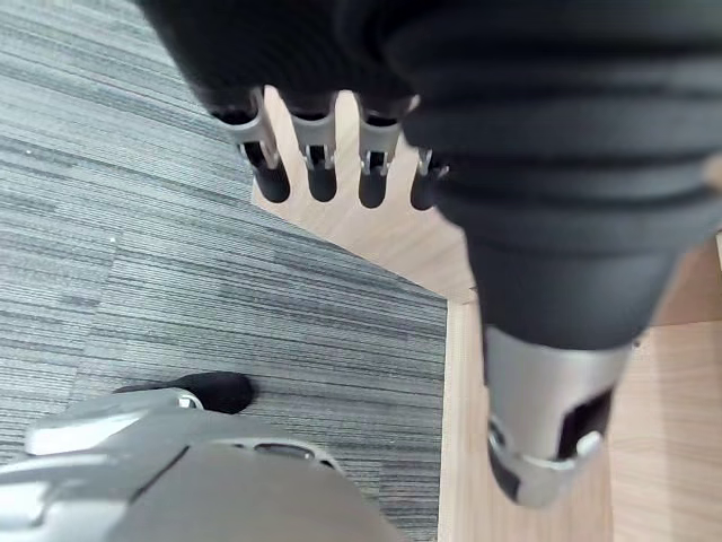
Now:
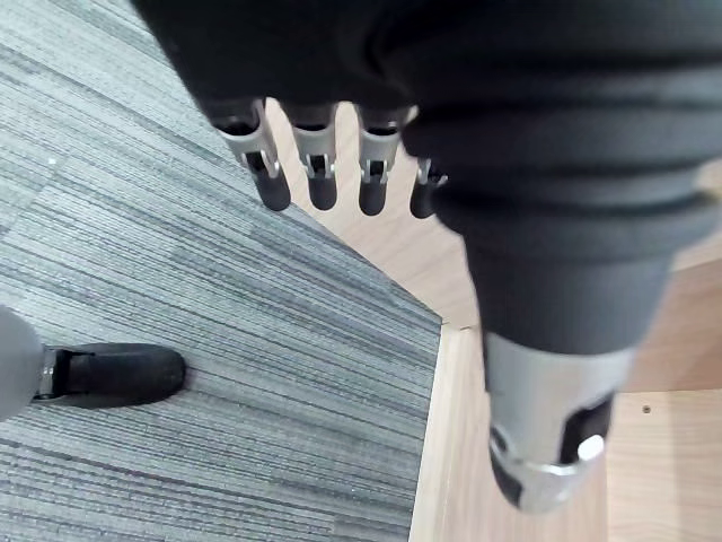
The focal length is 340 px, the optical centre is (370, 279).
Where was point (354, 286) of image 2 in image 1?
[367, 283]
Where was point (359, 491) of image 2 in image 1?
[397, 442]
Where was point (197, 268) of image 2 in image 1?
[241, 298]
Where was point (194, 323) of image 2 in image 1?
[249, 341]
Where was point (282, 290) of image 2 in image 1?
[308, 300]
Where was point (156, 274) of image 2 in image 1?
[212, 310]
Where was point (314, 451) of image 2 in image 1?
[357, 419]
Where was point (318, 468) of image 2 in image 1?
[363, 430]
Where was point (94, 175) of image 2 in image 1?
[145, 242]
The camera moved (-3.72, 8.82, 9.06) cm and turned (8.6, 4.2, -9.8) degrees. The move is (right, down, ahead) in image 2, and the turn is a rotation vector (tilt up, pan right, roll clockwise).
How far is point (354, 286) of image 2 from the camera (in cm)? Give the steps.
In image 1: (367, 283)
Lens distortion: small
Without the rotation = (367, 283) rotated by (-8.6, -4.2, 9.8) degrees = (337, 332)
Disparity in y = 332 - 286 = 46 px
Pixels from centre = 332 - 279 = 53 px
Depth = (focal length · move down - pixels from centre · move ahead) / disparity = (340 · 8.82 - 53 · 9.06) / 46 = (2998.8 - 480.18) / 46 = 2518.62 / 46 = 54.8 cm
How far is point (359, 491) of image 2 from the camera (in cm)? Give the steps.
In image 1: (397, 442)
Lens distortion: small
Without the rotation = (397, 442) rotated by (-8.6, -4.2, 9.8) degrees = (338, 510)
Disparity in x = 338 - 359 = -21 px
Pixels from centre = 338 - 370 = -32 px
Depth = (focal length · move right - pixels from centre · move ahead) / disparity = (340 · (-3.72) - (-32) · 9.06) / (-21) = (-1264.8 - (-289.92)) / (-21) = -974.88 / (-21) = 46.4 cm
